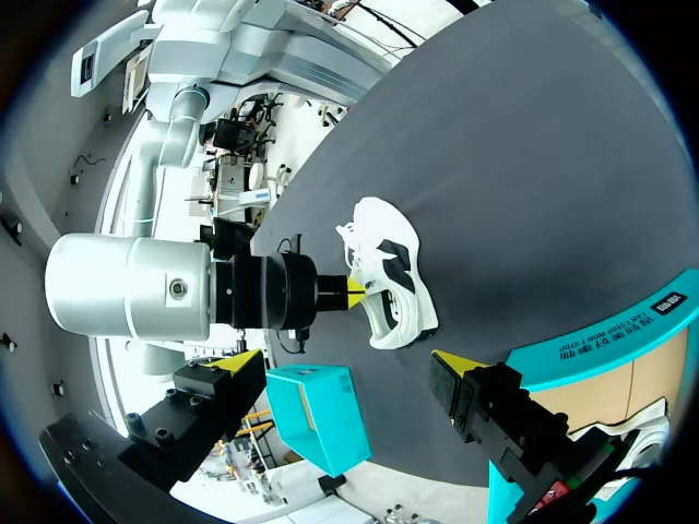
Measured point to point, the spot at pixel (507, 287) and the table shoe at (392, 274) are 18.4 centimeters apart.
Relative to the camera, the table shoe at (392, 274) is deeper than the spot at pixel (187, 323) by 20.7 centimeters.
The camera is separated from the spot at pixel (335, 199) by 59.5 centimeters.
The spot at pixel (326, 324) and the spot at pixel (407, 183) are 43.5 centimeters apart.
